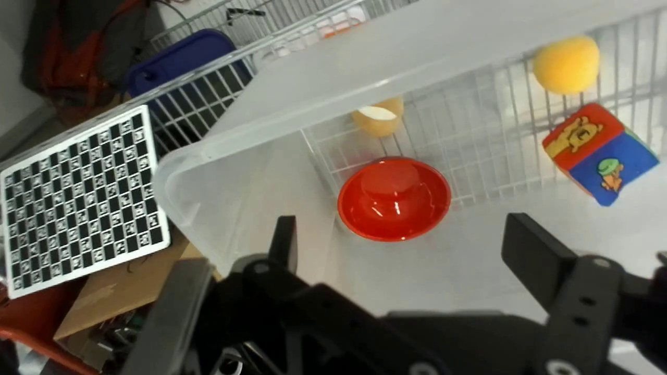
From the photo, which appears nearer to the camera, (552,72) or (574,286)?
(574,286)

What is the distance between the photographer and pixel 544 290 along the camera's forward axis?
0.433 ft

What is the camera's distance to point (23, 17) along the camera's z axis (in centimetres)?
107.8

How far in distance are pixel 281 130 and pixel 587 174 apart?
16.27 inches

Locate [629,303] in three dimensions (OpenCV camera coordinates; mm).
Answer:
(85, 33, 111)

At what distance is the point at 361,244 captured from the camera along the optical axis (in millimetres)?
599

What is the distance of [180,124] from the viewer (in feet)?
1.871

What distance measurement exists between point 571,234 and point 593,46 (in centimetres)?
25.4

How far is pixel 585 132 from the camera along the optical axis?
484mm

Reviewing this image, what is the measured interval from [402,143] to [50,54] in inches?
41.47

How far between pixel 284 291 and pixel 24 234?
2.210ft

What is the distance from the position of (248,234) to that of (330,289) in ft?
0.957

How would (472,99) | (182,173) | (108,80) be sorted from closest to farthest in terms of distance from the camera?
(182,173)
(472,99)
(108,80)

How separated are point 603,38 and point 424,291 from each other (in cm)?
38.3

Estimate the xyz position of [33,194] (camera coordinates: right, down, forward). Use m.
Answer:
(-0.471, 0.007, 0.596)

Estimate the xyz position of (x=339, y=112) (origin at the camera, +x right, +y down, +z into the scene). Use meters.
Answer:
(0.002, -0.049, 0.243)

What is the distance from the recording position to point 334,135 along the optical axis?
0.543m

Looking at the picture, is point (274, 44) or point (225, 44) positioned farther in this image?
point (225, 44)

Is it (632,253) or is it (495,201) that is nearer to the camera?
(632,253)

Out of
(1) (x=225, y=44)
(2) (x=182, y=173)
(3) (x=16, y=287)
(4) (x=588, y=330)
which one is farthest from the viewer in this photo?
(1) (x=225, y=44)

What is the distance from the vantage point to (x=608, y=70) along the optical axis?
46.7 cm

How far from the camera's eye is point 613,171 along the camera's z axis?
46.6cm

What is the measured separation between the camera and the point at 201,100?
539 mm
